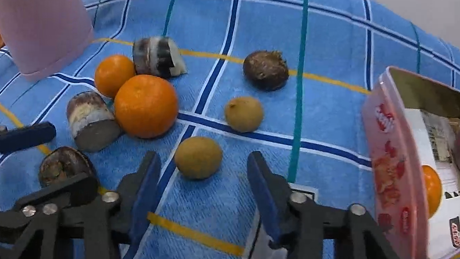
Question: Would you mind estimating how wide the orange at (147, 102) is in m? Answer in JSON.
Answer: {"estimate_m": 0.046}

